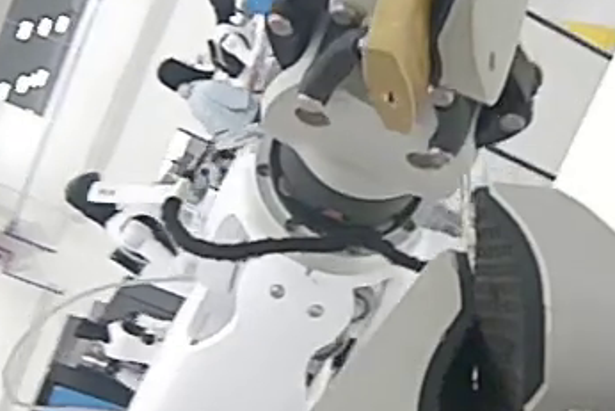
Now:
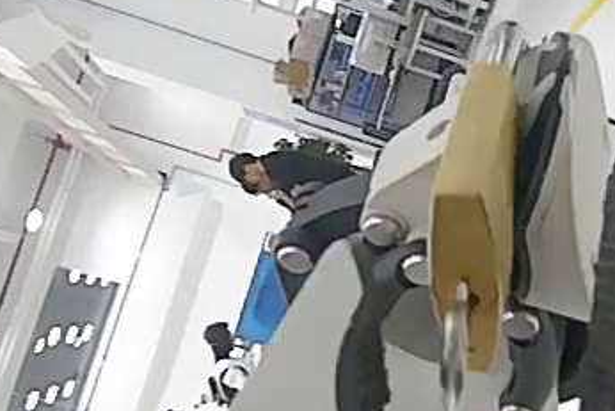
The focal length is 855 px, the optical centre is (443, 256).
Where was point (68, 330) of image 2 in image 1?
out of view
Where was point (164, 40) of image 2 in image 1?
out of view
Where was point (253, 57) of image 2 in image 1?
out of view
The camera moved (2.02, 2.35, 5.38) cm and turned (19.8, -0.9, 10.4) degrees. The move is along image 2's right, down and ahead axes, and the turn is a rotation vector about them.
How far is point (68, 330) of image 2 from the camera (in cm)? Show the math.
Match in image 1: out of view, so can't triangulate
Estimated depth ≈ 649.0 cm
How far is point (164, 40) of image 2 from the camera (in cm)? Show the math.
Match in image 1: out of view, so can't triangulate
Estimated depth ≈ 563.8 cm
